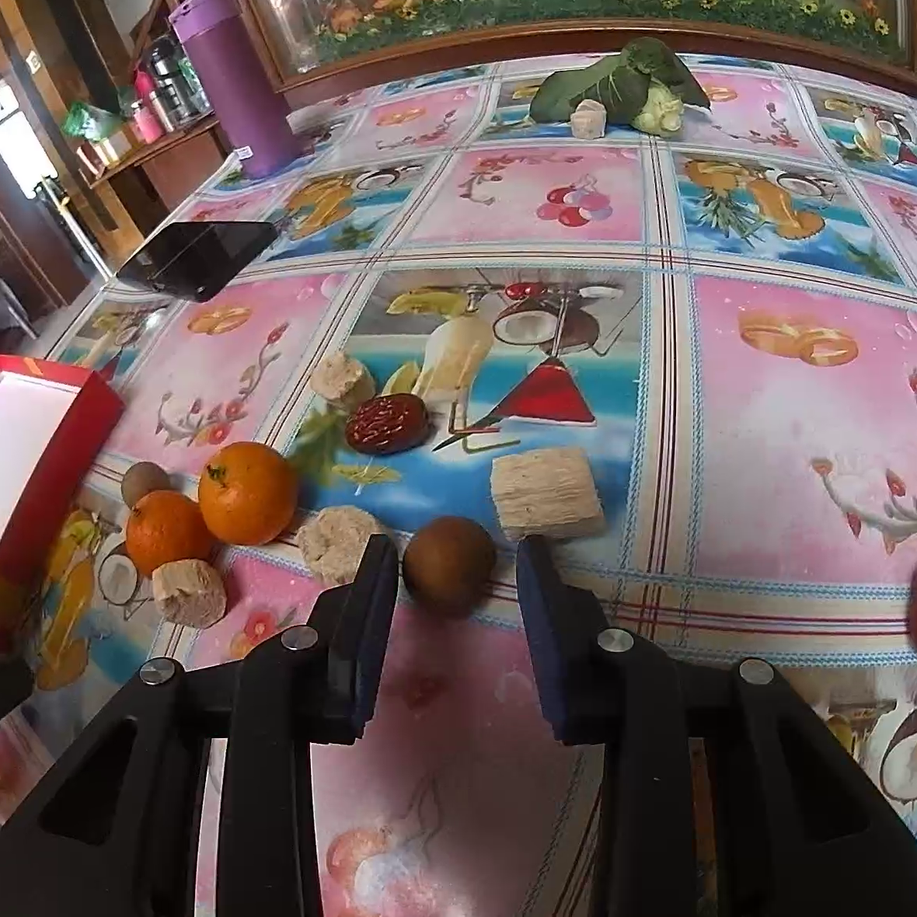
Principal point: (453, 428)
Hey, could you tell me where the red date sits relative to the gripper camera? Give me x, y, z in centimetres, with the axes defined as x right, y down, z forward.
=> (-2.1, 0.0, 15.5)
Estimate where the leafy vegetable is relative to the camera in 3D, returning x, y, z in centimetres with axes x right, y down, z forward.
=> (12.0, -23.9, 26.4)
